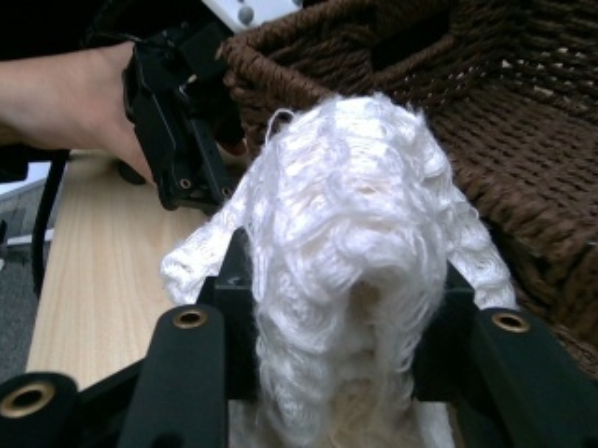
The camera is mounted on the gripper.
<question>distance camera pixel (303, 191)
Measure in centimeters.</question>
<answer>7.3 cm</answer>
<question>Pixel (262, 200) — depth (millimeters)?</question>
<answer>84 mm</answer>
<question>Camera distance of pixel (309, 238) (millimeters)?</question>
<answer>67 mm</answer>
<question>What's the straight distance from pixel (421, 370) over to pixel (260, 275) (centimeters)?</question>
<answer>3.5 cm</answer>
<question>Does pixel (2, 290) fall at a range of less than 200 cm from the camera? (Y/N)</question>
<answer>Y</answer>
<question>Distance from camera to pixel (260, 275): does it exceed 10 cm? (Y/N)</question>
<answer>N</answer>
